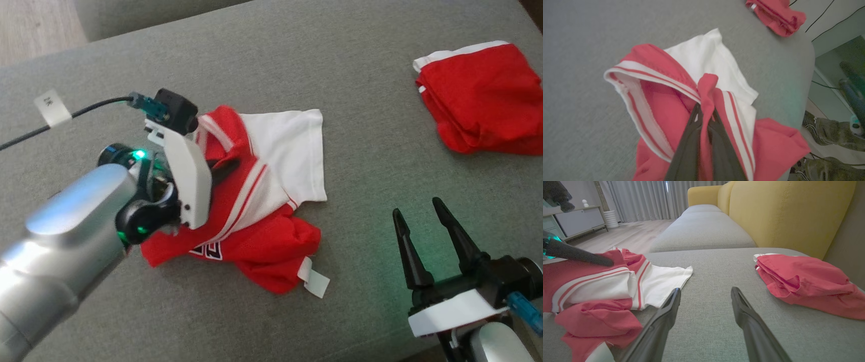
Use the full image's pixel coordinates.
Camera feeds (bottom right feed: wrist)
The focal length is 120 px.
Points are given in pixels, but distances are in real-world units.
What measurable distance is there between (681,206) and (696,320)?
3.63m

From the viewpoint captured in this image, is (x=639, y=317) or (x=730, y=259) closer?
(x=639, y=317)

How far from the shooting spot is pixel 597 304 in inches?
5.85

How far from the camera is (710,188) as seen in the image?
226.9 cm

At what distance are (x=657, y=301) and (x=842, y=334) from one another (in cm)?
27.9

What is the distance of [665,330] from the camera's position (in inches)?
2.97

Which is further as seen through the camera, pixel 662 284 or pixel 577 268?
pixel 662 284

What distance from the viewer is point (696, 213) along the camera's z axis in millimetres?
1246

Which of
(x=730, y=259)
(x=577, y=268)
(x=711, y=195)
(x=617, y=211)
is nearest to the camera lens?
(x=577, y=268)

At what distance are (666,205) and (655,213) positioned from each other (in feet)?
1.16

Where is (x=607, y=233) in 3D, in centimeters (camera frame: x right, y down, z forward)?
(-192.0, -96.6, 241.3)

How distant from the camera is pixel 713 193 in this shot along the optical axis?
7.476 feet

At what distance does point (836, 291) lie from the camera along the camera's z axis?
0.545 ft

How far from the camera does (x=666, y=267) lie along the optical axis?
306 mm

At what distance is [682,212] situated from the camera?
3.24m

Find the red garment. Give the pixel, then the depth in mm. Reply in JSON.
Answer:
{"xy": [807, 281], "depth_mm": 177}

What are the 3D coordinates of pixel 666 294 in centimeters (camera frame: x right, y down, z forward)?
(-6.9, 2.3, 22.6)

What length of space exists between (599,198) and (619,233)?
1.15m
